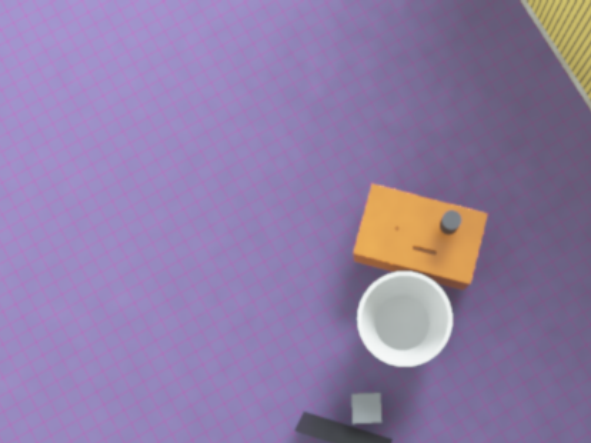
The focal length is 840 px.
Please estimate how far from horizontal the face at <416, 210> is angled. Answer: around 0°
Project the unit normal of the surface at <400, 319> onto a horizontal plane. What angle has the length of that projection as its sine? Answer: around 0°
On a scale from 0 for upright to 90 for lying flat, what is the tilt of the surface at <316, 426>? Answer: around 20°
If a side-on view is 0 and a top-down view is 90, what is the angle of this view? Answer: around 78°
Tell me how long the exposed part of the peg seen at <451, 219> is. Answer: around 3.2cm
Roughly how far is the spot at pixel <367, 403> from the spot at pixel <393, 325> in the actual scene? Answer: around 8.9cm
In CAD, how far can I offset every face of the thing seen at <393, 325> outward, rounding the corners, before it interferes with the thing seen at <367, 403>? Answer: around 3.8cm
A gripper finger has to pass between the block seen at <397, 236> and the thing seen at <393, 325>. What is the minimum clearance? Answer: around 0.8cm
